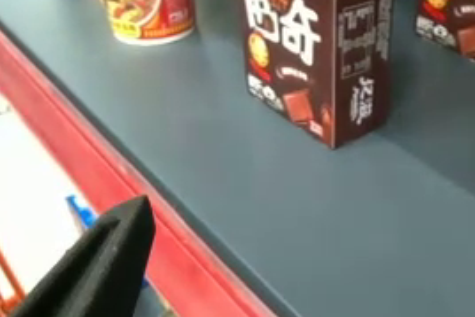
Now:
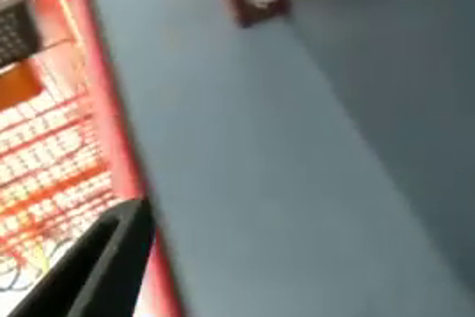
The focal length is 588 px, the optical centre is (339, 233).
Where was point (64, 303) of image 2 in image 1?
on the gripper
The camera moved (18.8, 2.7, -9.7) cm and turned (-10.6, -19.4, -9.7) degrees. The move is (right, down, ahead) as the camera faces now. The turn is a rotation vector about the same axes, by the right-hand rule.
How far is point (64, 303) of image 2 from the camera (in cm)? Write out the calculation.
Same point in image 1: it moves with the camera, so can't triangulate
Depth by eye ~ 9.3 cm
